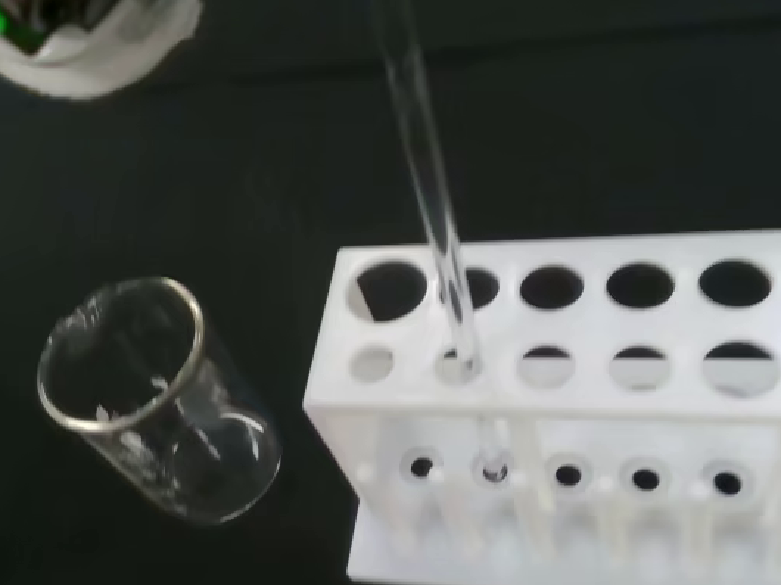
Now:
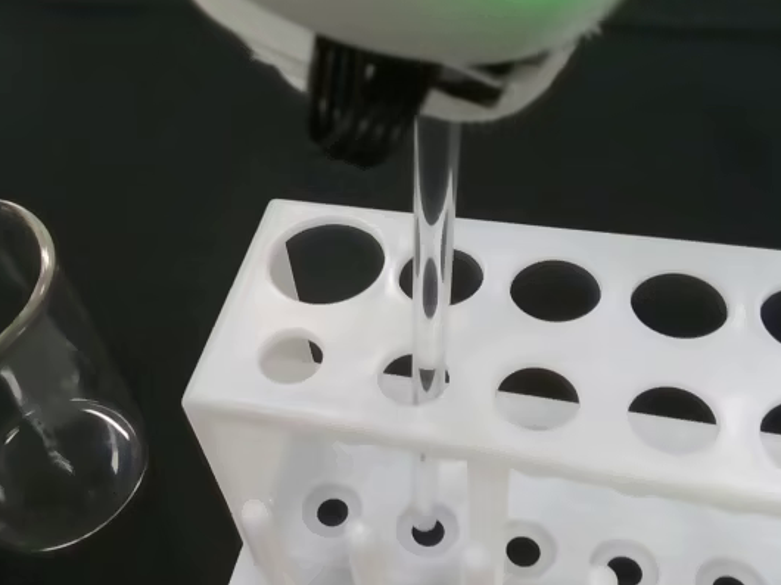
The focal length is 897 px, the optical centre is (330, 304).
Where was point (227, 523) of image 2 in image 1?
[345, 488]
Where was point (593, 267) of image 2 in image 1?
[576, 266]
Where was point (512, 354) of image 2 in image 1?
[525, 338]
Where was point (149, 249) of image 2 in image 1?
[249, 284]
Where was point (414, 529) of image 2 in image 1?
[485, 471]
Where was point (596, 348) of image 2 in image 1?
[583, 326]
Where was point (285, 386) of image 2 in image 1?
[371, 384]
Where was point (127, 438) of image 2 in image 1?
[262, 431]
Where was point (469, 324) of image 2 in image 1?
[492, 321]
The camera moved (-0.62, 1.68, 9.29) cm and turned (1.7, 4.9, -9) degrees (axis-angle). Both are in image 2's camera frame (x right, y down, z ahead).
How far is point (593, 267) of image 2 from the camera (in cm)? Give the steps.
Same point in image 1: (576, 266)
Lens distortion: small
Without the rotation = (576, 266) rotated by (-1.7, -4.9, 9) degrees = (496, 325)
Disparity in x = 496 - 593 = -97 px
Pixels from centre = 496 - 330 = 166 px
Depth = (focal length * move right - pixels from centre * move ahead) / disparity = (897 * (-0.62) - 166 * 9.29) / (-97) = (-556.14 - 1542.14) / (-97) = -2098.28 / (-97) = 21.6 cm
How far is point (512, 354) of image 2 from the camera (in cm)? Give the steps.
Same point in image 1: (525, 338)
Lens distortion: small
Without the rotation = (525, 338) rotated by (-1.7, -4.9, 9) degrees = (437, 388)
Disparity in x = 437 - 512 = -75 px
Pixels from centre = 437 - 330 = 107 px
Depth = (focal length * move right - pixels from centre * move ahead) / disparity = (897 * (-0.62) - 107 * 9.29) / (-75) = (-556.14 - 994.03) / (-75) = -1550.17 / (-75) = 20.7 cm
